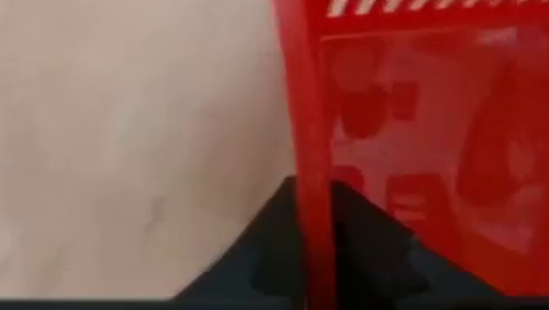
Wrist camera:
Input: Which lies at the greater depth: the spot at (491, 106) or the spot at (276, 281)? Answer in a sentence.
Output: The farther one is the spot at (491, 106).
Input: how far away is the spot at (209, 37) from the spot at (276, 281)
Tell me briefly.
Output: Roughly 3.5 in.
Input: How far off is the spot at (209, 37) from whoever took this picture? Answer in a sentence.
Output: Its depth is about 5.3 in.
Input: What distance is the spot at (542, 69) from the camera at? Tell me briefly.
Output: About 5.4 in.
